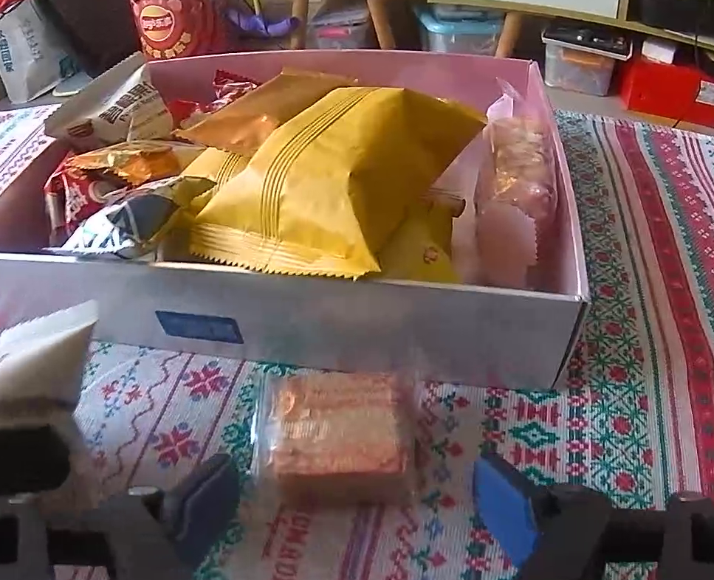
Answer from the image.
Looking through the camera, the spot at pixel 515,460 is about 0.164m away.
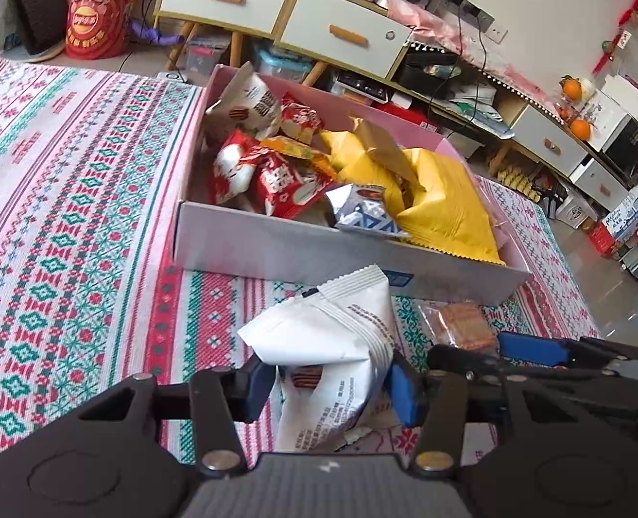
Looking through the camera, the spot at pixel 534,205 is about 0.468m away.
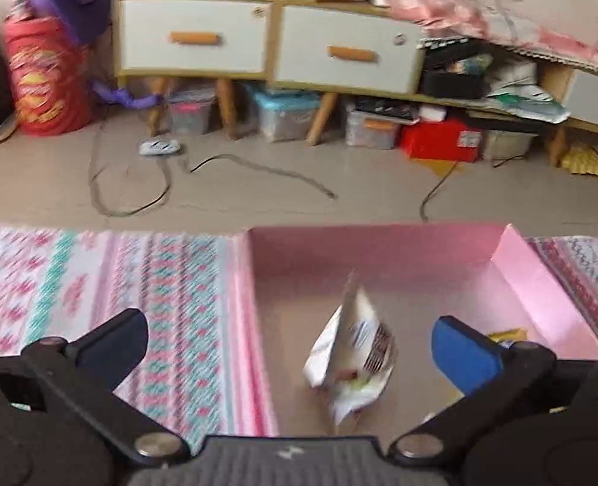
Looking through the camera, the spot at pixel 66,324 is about 0.295m away.
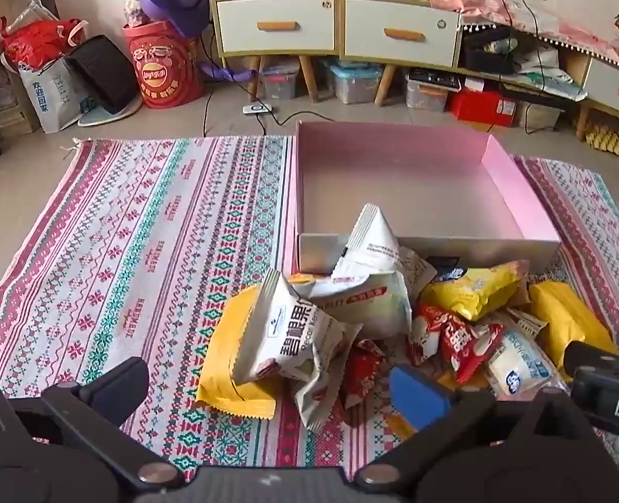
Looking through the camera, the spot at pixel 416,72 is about 1.165m away.
